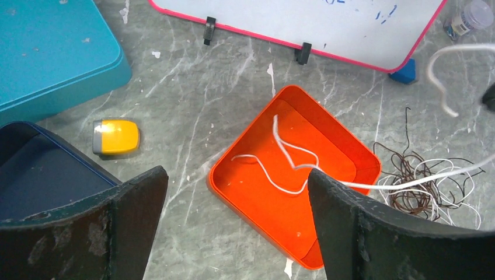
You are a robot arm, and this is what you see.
> Would a leftward move of the gripper carry it toward the blue eraser?
No
> Which way must the blue eraser move to reach the orange tray at (275, 211), left or right?
left
> In the image, is the blue eraser up or down from the orange tray at (275, 211)?
up
